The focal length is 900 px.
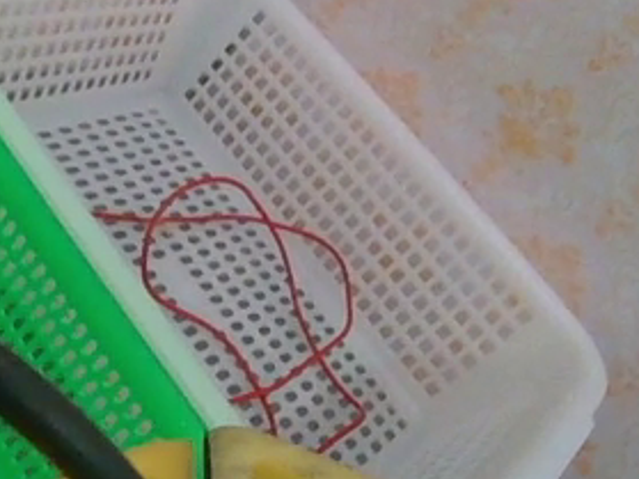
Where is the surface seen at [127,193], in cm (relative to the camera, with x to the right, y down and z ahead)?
(-11.2, -2.7, 51.6)

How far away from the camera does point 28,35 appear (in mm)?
462

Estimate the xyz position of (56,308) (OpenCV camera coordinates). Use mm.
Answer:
(-101, 27, 341)

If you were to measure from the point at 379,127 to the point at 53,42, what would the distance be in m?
0.197

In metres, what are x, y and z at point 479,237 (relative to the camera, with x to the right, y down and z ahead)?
(0.090, -0.002, 0.530)

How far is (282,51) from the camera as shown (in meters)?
0.562

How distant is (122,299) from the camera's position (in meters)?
0.328

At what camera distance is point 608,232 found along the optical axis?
0.530m

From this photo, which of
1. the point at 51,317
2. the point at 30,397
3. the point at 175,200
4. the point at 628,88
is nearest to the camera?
the point at 30,397

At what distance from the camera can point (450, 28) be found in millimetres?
550

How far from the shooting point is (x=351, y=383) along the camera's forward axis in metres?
0.534

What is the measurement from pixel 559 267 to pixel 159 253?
9.18 inches

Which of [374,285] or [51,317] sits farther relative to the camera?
[374,285]

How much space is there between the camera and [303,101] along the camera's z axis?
0.562 meters

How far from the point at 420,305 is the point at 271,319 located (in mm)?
89

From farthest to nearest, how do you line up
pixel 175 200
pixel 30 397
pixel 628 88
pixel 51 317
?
pixel 175 200
pixel 628 88
pixel 51 317
pixel 30 397

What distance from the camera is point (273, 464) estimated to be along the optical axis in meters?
0.085

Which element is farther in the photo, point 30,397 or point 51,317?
point 51,317

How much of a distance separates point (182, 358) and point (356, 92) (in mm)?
267

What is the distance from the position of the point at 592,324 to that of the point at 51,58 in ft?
1.133

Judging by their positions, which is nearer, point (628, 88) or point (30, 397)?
point (30, 397)

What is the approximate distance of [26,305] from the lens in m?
0.348

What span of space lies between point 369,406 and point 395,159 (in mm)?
144
